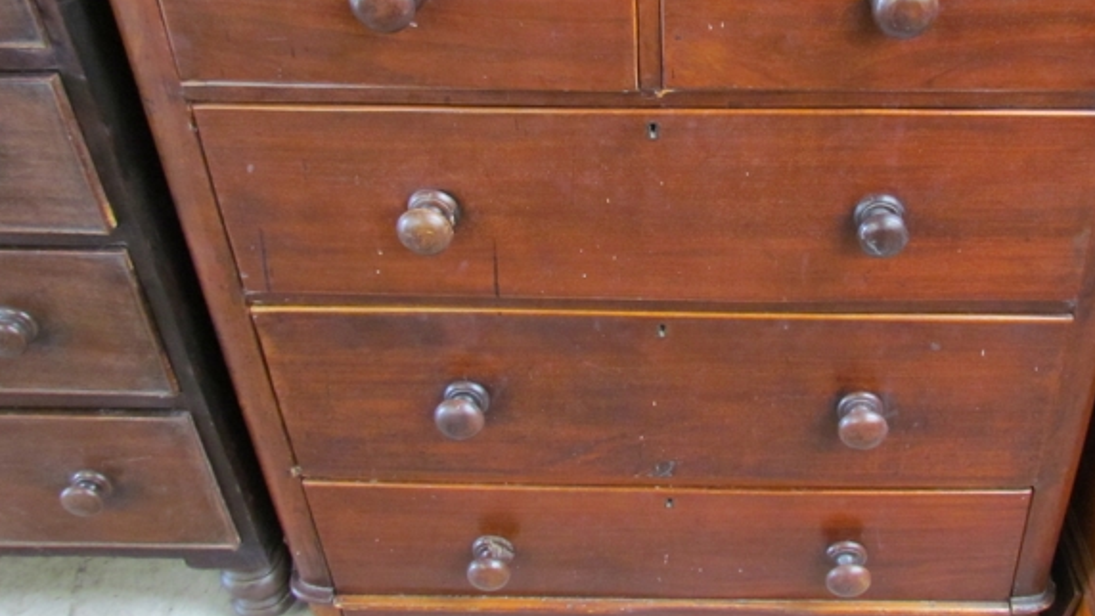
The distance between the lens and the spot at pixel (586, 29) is five feet.
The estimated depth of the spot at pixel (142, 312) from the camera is five feet.
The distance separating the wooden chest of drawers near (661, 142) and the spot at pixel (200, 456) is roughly three feet.
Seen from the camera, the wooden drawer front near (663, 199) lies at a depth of five feet.
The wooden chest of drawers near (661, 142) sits five feet from the camera.
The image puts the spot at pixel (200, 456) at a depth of six feet.
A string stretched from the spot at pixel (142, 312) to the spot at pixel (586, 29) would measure two feet.
